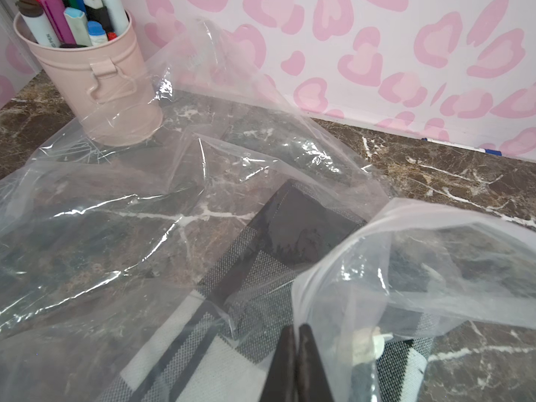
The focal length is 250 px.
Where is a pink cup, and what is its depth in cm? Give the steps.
Location: (99, 77)
Edge pixels: (59, 92), (136, 39)
Size in pixels = √((136 − 59)² + (92 − 39)²) = 93 px
Real size ≈ 9.0 cm
Depth = focal length × real size ÷ size in pixels = 250 × 9.0 ÷ 93 = 24.2 cm
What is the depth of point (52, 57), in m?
0.221
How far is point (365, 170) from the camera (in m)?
0.355
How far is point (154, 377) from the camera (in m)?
0.202
